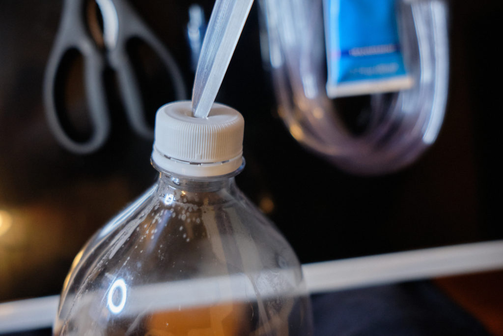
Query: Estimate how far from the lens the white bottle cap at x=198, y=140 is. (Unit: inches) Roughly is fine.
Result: 8 inches
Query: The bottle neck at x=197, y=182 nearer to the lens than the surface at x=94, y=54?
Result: yes
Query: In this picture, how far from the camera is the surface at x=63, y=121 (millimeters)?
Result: 300 millimeters
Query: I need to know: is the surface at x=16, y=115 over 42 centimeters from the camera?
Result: no
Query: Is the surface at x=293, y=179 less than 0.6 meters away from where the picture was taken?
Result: yes
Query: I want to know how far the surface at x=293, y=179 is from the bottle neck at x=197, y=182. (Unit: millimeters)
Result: 117 millimeters
